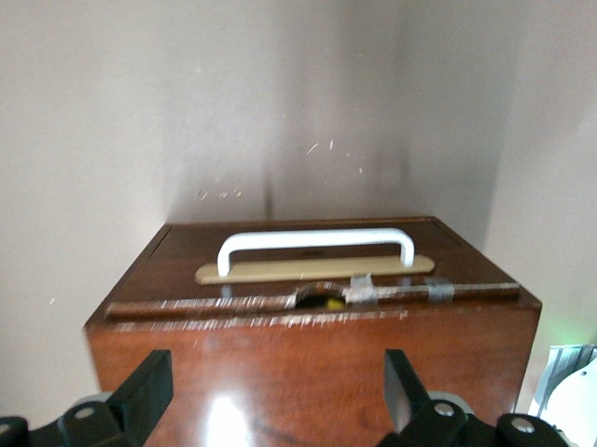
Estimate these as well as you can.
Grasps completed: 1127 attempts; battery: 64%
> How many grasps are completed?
1127 grasp attempts have been completed.
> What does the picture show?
A glossy brown wooden box with a white handle on top stands against a scuffed pale wall, with two black gripper fingers in the foreground.
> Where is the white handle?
The white handle is on top of the brown wooden box, over a tan strip.
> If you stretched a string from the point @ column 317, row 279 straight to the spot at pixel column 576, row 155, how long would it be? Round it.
Roughly 39 cm.
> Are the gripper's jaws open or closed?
The gripper's jaws are open, with a wide gap between them.
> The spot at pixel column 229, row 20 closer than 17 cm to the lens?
Nope.
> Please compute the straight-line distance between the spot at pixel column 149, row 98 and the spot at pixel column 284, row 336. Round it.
Roughly 29 cm.
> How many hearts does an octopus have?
Three hearts
